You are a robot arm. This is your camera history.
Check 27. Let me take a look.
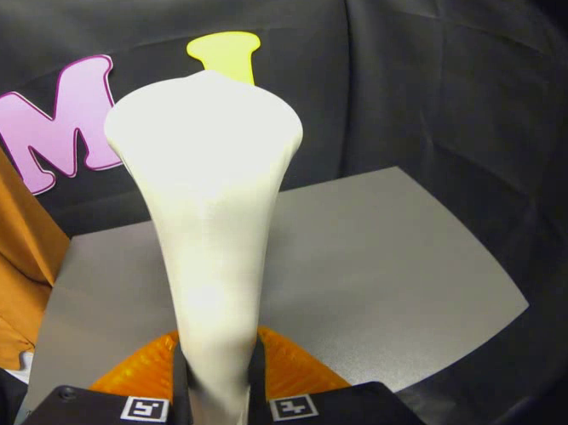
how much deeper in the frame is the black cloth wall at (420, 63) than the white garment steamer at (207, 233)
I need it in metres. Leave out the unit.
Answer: 0.401
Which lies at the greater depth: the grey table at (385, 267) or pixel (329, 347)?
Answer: grey table at (385, 267)
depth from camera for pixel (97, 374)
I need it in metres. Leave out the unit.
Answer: 0.172
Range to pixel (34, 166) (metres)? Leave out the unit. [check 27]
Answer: 0.483
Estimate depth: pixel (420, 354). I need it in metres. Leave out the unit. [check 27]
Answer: 0.198
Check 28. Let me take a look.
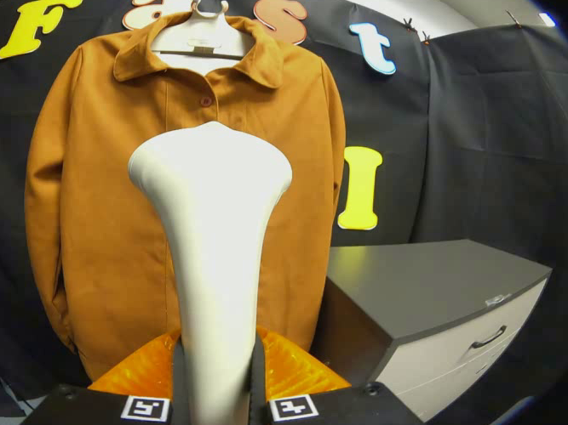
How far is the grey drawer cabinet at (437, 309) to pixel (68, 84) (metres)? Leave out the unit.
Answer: 0.566
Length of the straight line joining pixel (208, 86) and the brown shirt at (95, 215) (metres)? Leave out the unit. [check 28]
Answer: 0.222
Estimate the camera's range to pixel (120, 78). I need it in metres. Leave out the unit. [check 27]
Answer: 0.454
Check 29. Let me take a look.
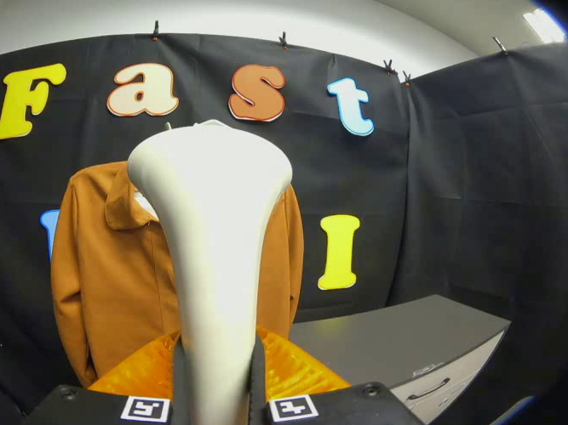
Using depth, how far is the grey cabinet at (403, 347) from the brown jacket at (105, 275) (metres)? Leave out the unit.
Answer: 0.569
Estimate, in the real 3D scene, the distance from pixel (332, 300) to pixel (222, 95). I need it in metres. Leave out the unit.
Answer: 0.931
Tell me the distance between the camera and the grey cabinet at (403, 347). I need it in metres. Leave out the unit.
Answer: 0.461
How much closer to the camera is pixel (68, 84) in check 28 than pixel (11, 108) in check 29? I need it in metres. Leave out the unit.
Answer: 0.267
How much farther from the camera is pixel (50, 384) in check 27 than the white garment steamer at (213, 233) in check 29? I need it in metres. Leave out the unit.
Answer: 0.032
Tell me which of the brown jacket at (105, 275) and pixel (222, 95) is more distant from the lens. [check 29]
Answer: pixel (222, 95)
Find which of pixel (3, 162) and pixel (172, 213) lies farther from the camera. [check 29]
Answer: pixel (3, 162)
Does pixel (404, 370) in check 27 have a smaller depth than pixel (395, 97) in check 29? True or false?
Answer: true
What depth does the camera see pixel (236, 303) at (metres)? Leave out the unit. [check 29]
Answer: 0.111
